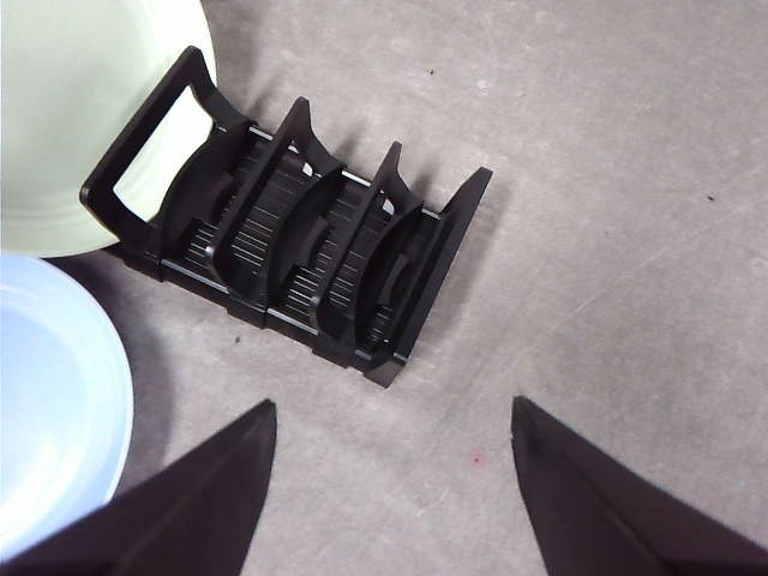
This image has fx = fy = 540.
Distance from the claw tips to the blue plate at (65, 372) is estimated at 25.9 centimetres.
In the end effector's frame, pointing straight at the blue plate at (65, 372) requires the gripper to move down.
